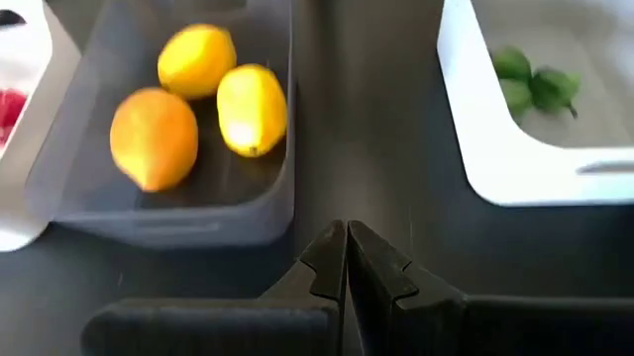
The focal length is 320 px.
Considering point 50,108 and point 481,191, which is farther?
point 50,108

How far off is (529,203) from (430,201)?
6.6 cm

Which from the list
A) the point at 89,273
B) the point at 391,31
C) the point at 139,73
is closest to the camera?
the point at 89,273

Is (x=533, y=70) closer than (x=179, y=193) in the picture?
No

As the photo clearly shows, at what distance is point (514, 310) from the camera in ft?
0.12

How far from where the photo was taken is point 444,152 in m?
0.25

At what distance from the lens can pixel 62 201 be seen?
0.598 feet

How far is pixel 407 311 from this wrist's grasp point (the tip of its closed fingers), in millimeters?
56

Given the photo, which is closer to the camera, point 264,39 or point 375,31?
point 264,39

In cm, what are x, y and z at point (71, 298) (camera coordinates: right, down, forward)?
(-16.9, 8.0, 21.7)

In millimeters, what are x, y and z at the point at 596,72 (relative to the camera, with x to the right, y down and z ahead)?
(230, -90, 263)

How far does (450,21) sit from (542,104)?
3.80 inches

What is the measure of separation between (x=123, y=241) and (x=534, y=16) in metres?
0.39

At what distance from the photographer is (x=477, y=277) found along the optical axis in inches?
8.09

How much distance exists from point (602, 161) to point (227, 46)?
260 mm

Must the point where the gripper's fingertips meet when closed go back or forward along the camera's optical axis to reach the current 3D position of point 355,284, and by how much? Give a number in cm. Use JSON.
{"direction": "back", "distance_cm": 2.1}

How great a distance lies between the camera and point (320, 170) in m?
0.25

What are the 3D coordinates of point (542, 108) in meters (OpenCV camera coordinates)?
(0.176, -0.057, 0.251)

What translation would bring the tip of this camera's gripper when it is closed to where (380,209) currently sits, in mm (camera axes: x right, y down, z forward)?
(34, 1, 122)

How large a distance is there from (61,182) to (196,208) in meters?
0.08

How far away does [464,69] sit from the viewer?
22.4cm

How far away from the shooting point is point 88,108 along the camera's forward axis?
210 mm

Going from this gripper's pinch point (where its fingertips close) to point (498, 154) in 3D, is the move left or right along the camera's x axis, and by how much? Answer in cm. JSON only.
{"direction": "right", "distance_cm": 9.2}

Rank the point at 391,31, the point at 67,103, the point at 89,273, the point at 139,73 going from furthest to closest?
the point at 391,31, the point at 139,73, the point at 89,273, the point at 67,103

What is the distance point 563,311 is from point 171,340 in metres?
0.04

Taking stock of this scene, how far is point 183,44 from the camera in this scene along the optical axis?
0.819 ft

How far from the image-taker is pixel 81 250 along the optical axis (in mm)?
232
